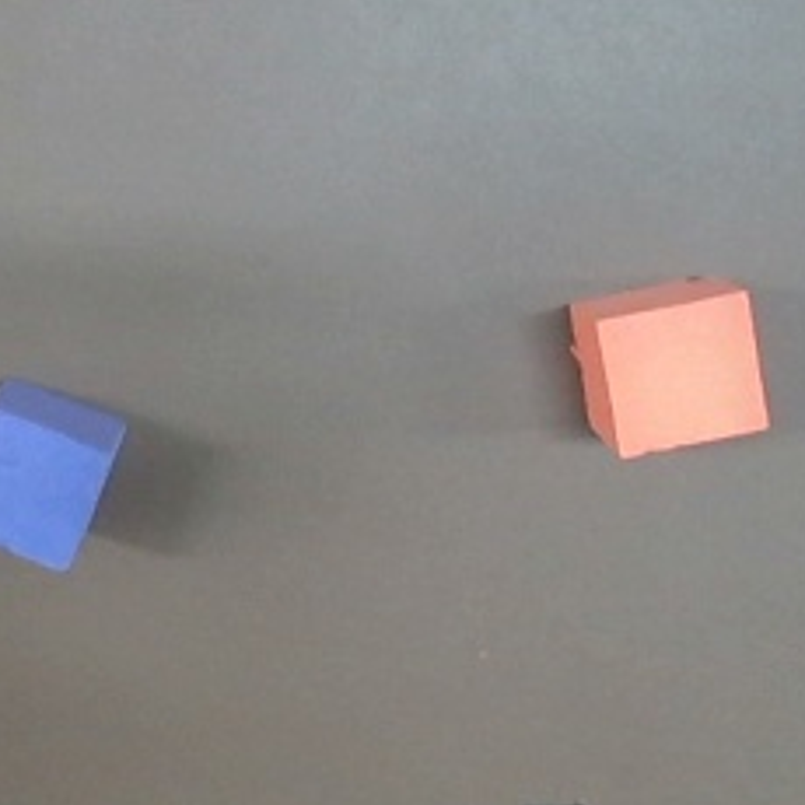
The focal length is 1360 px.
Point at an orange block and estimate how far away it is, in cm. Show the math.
Location: (666, 351)
Edges: (584, 383), (753, 349)
Size in the image = √((753 − 584)² + (383 − 349)²) = 172 px
Real size ≈ 6.8 cm
Distance = focal length × real size ÷ size in the image = 1360 × 6.8 ÷ 172 = 53.8 cm
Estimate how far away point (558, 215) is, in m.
0.601
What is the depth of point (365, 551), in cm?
63.5
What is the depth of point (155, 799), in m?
0.665
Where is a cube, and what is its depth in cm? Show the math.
Location: (43, 446)
Edges: (4, 548), (62, 393)
Size in the image = √((62 − 4)² + (548 − 393)²) = 165 px
Real size ≈ 7.5 cm
Distance = focal length × real size ÷ size in the image = 1360 × 7.5 ÷ 165 = 61.8 cm
